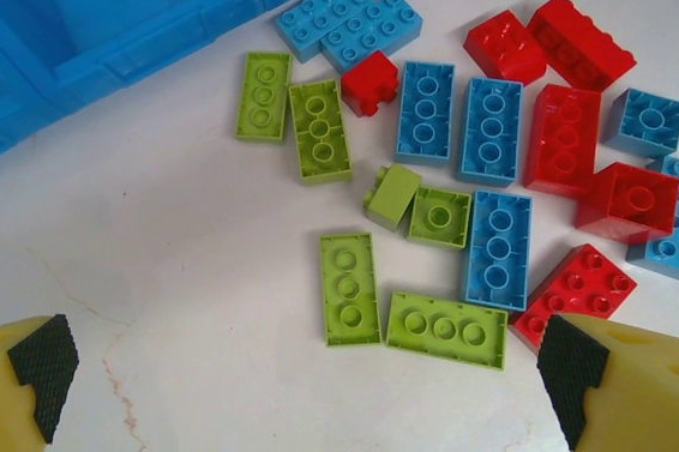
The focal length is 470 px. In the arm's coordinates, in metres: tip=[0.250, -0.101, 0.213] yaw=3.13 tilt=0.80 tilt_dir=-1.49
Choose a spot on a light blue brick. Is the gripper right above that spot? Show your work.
Light blue brick: pixel (497, 247)
Spot straight below the gripper: (338, 334)
Offset right in the picture ≈ 0.093 m
Offset up in the picture ≈ 0.045 m
Picture right, in the arm's axes = (cos(yaw), sin(yaw)) = (cos(3.13), sin(3.13)) = (-1.000, 0.012)
Picture up, in the arm's axes = (-sin(yaw), cos(yaw)) = (-0.012, -1.000)
Move = offset right × picture right + offset up × picture up = 0.093 × (-1.000, 0.012) + 0.045 × (-0.012, -1.000) = (-0.094, -0.044) m
Target = tip + move = (0.250, -0.101) + (-0.094, -0.044) = (0.156, -0.145) m
Length of the move = √((-0.094)² + (-0.044)²) = 0.104 m
Lined up (within 0.02 m)? 0.104 ≥ 0.02, so no
